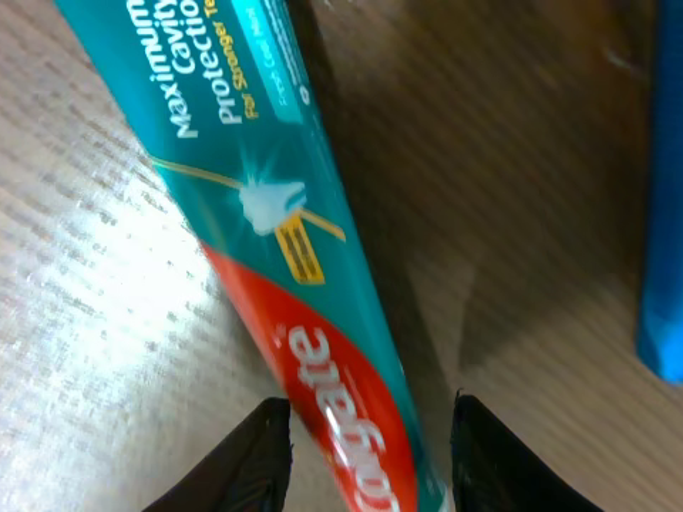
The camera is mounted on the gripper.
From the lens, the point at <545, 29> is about 7.7 cm away.
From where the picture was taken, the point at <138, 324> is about 9.6 cm away.
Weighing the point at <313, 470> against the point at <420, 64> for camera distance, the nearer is the point at <420, 64>.
